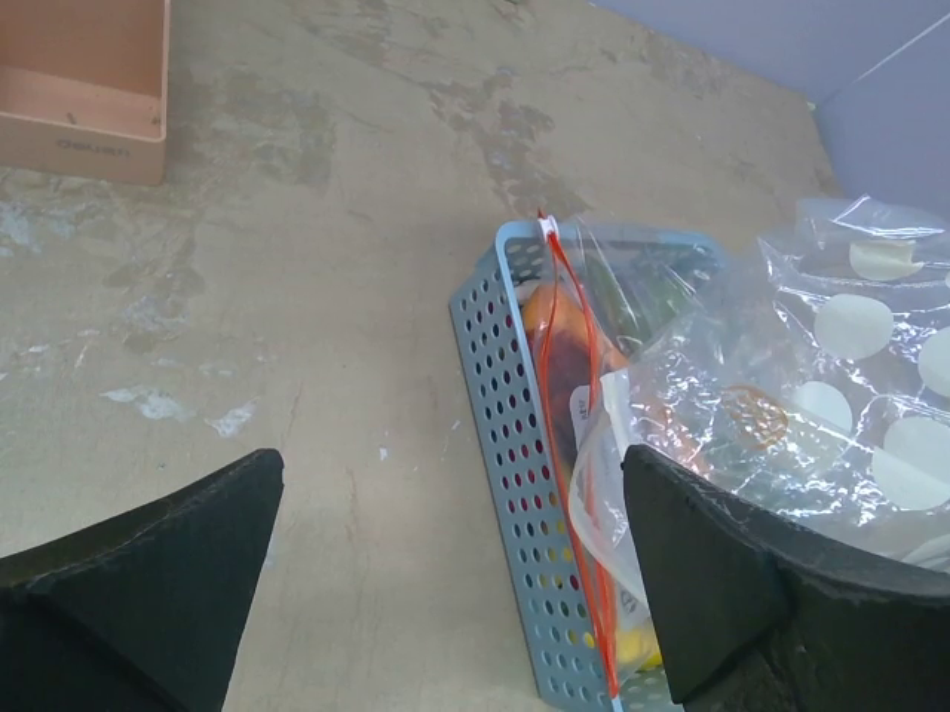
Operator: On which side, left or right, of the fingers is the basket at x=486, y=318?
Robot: Right.
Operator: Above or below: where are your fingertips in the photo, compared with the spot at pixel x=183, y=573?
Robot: Above.
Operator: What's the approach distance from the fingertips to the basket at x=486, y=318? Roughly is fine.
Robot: ~0.18m.
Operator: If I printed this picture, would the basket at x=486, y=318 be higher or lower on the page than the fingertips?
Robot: Higher.
